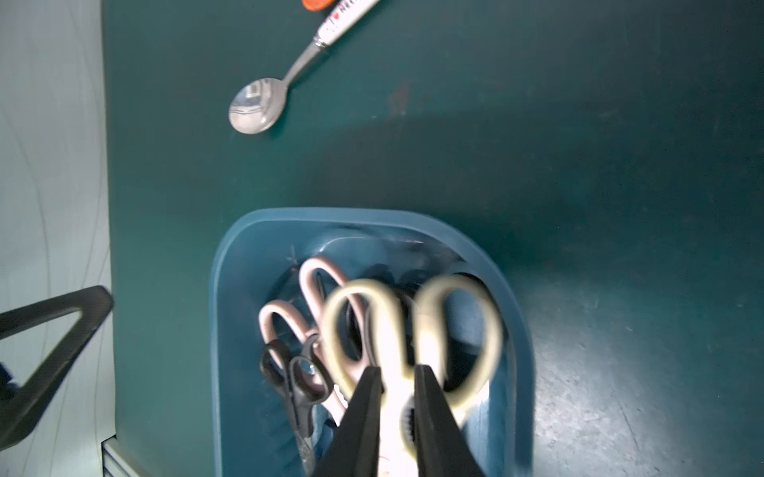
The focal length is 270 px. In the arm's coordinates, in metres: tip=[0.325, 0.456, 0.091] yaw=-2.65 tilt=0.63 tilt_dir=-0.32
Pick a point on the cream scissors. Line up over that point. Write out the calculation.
Cream scissors: at (386, 326)
Spot straight below the gripper: (419, 348)
Offset right in the picture ≈ -0.016 m
Offset up in the picture ≈ 0.008 m
Picture right, in the arm's axes = (cos(yaw), sin(yaw)) = (cos(-2.65), sin(-2.65)) = (-0.882, -0.472)
Picture up, in the arm's axes = (-sin(yaw), cos(yaw)) = (0.472, -0.882)
Move = offset right × picture right + offset up × picture up = -0.016 × (-0.882, -0.472) + 0.008 × (0.472, -0.882) = (0.018, 0.000) m
Target = tip + move = (0.325, 0.456) + (0.018, 0.000) = (0.343, 0.456) m
Distance to move = √(0.018² + 0.000²) = 0.018 m
Lined up already (within 0.02 m)? 0.018 < 0.02, so yes
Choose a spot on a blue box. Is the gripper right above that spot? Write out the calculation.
Blue box: at (225, 298)
Spot straight below the gripper: (419, 348)
Offset right in the picture ≈ -0.105 m
Offset up in the picture ≈ 0.016 m
Picture right, in the arm's axes = (cos(yaw), sin(yaw)) = (cos(-2.65), sin(-2.65)) = (-0.882, -0.472)
Picture up, in the arm's axes = (-sin(yaw), cos(yaw)) = (0.472, -0.882)
Move = offset right × picture right + offset up × picture up = -0.105 × (-0.882, -0.472) + 0.016 × (0.472, -0.882) = (0.100, 0.035) m
Target = tip + move = (0.325, 0.456) + (0.100, 0.035) = (0.425, 0.491) m
Distance to move = √(0.100² + 0.035²) = 0.106 m
Lined up (within 0.02 m)? 0.106 ≥ 0.02, so no
